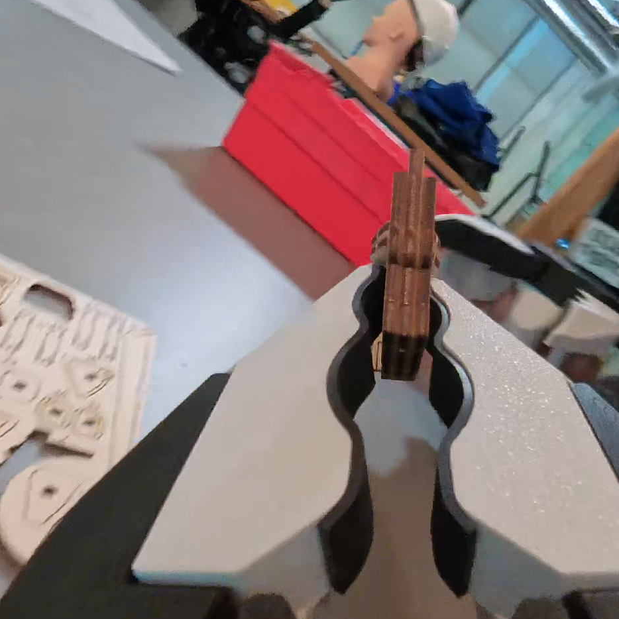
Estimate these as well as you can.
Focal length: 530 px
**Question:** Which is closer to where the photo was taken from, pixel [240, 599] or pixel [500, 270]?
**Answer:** Pixel [240, 599]

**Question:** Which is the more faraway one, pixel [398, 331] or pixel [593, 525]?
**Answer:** Pixel [398, 331]

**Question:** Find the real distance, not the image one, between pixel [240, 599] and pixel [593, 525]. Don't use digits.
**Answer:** Two inches

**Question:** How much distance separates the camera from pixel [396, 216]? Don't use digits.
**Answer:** Four inches

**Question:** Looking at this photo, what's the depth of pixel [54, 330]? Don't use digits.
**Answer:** Eight inches

